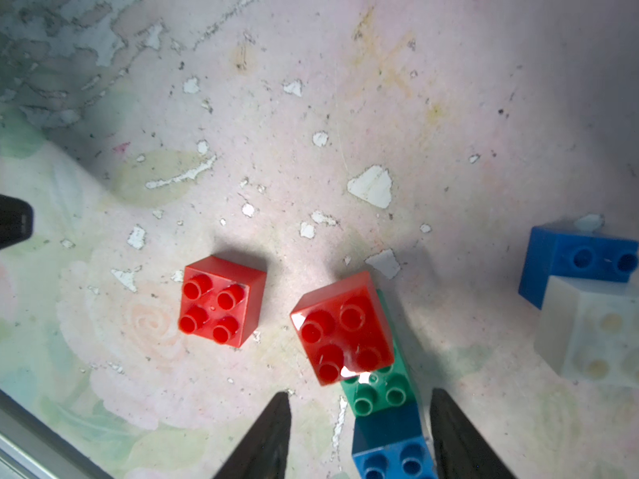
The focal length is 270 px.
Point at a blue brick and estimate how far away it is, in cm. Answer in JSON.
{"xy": [572, 253], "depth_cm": 10.5}
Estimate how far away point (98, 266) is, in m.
0.150
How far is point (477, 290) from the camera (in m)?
0.135
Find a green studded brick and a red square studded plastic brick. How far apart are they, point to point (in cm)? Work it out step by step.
Green studded brick: pixel (383, 390), depth ≈ 12.7 cm
Red square studded plastic brick: pixel (223, 288), depth ≈ 12.7 cm
Offset in the image plane ≈ 8.8 cm
Depth offset = 12.7 - 12.7 = 0.0 cm
Total distance = √(offset in the image plane² + depth offset²) = √(8.8² + 0.0²) = 8.8 cm
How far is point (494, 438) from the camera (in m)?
0.151
